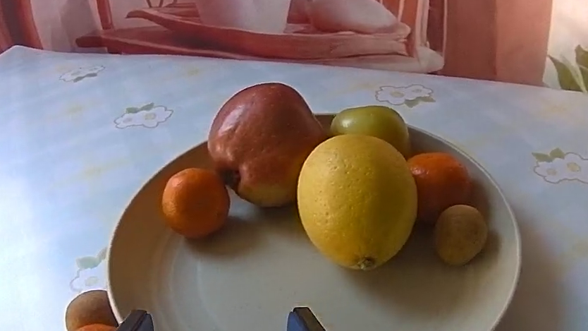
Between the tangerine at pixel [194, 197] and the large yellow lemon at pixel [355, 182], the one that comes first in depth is the large yellow lemon.
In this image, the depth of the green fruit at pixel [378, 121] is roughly 264 millimetres.
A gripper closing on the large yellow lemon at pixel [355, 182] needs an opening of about 53 millimetres.
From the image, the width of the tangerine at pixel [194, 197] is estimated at 35 millimetres.
